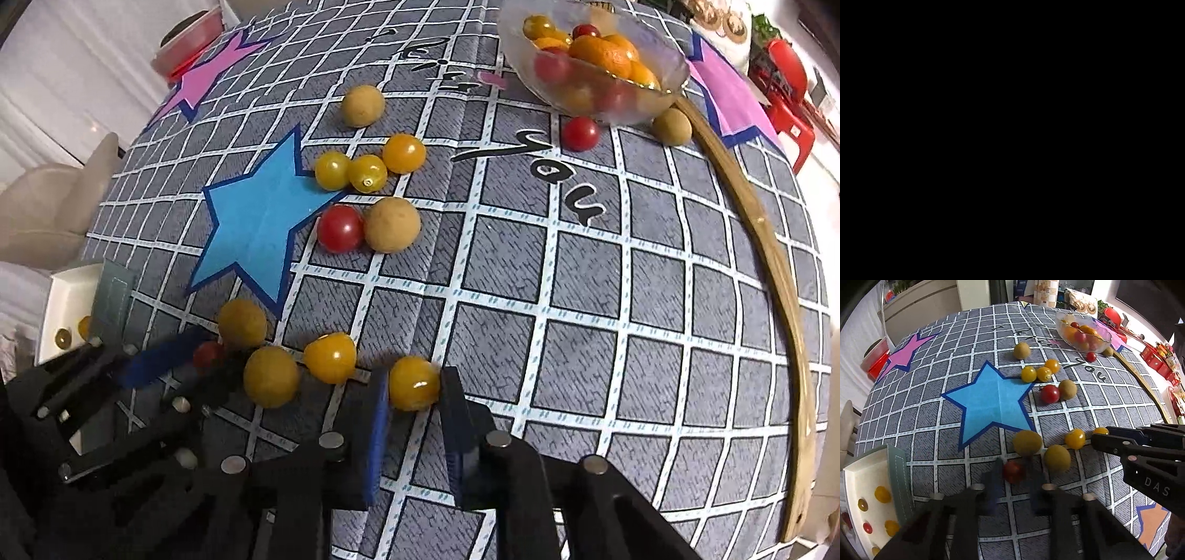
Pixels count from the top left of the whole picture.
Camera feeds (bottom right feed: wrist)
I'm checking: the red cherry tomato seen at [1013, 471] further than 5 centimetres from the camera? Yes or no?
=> Yes.
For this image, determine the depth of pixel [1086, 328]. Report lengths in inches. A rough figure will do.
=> Maybe 7 inches.
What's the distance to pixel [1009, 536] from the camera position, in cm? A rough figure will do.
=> It's roughly 10 centimetres from the lens.
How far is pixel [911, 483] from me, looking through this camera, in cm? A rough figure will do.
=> Roughly 11 centimetres.
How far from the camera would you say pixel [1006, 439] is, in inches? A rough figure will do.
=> It's 5 inches away.
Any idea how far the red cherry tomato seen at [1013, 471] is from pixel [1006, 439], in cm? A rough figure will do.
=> Somewhere around 4 centimetres.
